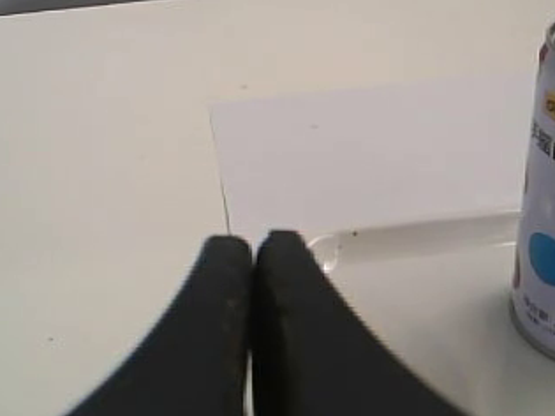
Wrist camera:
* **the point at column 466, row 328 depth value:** 39.0 cm
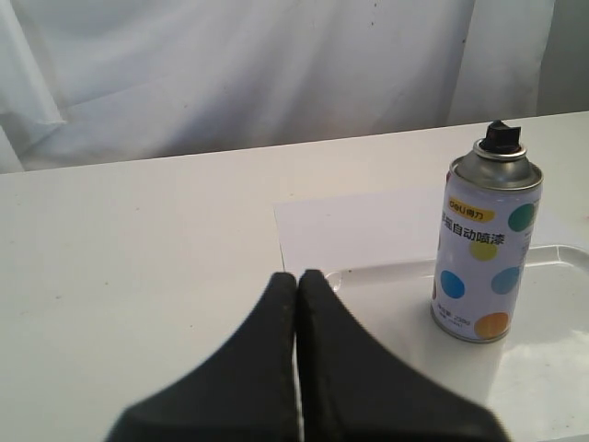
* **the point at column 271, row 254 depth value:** 46.7 cm
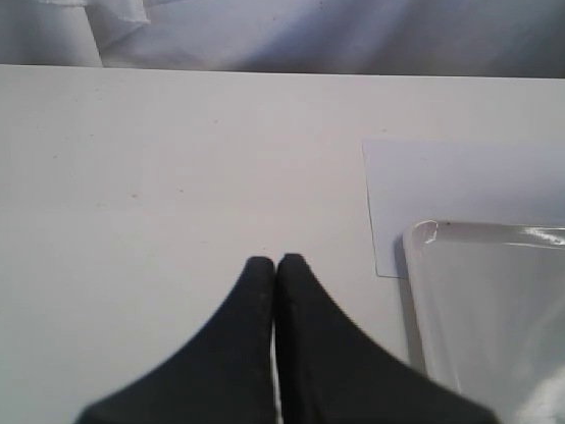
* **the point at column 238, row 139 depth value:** 54.2 cm
